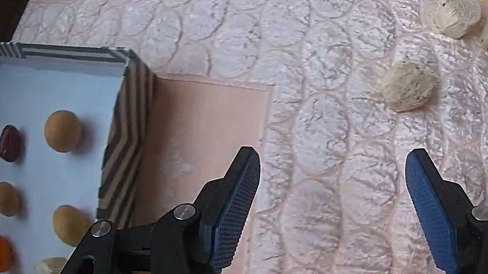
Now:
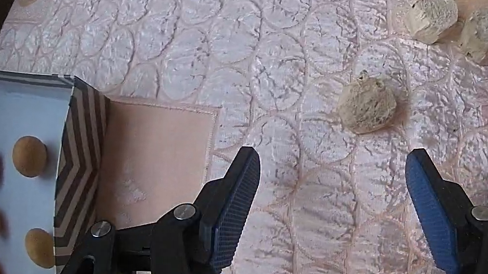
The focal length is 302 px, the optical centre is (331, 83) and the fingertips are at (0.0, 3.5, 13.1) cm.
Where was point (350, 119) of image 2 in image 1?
[394, 97]
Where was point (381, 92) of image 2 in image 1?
[420, 75]
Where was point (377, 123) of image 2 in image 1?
[417, 101]
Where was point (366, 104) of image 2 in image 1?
[408, 85]
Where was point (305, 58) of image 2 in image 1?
[351, 45]
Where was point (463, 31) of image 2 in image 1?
[484, 28]
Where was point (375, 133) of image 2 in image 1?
[412, 111]
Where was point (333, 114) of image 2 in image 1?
[377, 94]
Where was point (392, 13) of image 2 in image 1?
[424, 11]
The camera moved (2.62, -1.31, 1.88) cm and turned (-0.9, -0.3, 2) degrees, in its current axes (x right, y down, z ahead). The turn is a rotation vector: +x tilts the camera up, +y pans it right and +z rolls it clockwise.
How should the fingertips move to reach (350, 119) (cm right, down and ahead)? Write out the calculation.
In image 1: (394, 97)
Lens distortion: small
Corrected for the turn = (394, 97) rotated by (0.9, 0.3, -2) degrees = (396, 90)
Parallax in x = 396 - 350 = 46 px
Pixels from centre = 396 - 331 = 65 px
Depth = (focal length * move right - pixels from centre * move ahead) / parallax = (302 * 2.62 - 65 * 1.88) / 46 = (791.24 - 122.2) / 46 = 669.04 / 46 = 14.5 cm
Right of the camera = (x - centre x) * depth / focal length = (350 - 331) * 14.5 / 302 = 0.9 cm
Down from the camera = (y - centre y) * depth / focal length = (119 - 83) * 14.5 / 302 = 1.7 cm
From the fingertips = (right, down, depth) - fingertips = (0.9, 1.7, 14.5) - (0.0, 3.5, 13.1) = (0.9, -1.8, 1.4) cm
Between the fingers? no
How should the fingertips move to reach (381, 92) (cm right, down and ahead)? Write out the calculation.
In image 1: (420, 75)
Lens distortion: too large to triangulate
Depth ~ 14.3 cm
Right of the camera = (x - centre x) * depth / focal length = (381 - 331) * 14.3 / 302 = 2.4 cm
Down from the camera = (y - centre y) * depth / focal length = (92 - 83) * 14.3 / 302 = 0.4 cm
From the fingertips = (right, down, depth) - fingertips = (2.4, 0.4, 14.3) - (0.0, 3.5, 13.1) = (2.4, -3.1, 1.2) cm
Between the fingers? no
